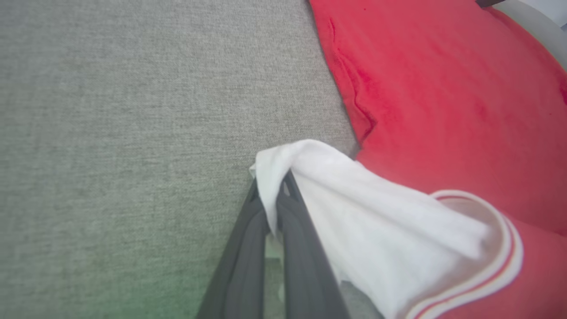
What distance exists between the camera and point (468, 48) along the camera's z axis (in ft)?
0.670

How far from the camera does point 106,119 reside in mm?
100

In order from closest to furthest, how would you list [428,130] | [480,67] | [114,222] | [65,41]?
1. [114,222]
2. [65,41]
3. [428,130]
4. [480,67]

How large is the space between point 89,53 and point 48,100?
3.2 centimetres

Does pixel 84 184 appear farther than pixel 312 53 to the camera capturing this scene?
No

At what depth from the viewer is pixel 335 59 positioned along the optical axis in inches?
5.73

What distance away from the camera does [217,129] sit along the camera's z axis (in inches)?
4.40

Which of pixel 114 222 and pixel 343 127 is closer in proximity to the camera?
pixel 114 222

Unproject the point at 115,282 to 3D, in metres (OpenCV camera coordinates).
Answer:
(-0.067, 0.052, 0.081)

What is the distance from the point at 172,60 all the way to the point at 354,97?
0.111m

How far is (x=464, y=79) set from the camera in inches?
7.14

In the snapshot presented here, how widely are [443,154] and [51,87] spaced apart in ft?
0.751

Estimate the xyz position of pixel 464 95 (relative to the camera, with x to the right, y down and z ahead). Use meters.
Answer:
(0.149, -0.046, 0.173)

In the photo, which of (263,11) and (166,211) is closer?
(166,211)

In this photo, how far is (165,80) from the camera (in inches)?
4.52

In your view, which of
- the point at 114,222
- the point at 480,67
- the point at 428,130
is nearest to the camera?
the point at 114,222

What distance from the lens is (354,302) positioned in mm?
99

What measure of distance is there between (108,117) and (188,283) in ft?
0.279

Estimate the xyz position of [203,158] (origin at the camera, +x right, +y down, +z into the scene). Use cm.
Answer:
(-3.9, 0.4, 10.5)

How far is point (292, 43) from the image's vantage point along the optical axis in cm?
14.7

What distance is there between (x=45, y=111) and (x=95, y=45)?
0.144 ft

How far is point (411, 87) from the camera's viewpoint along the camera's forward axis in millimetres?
158

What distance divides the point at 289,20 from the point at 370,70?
0.069 m
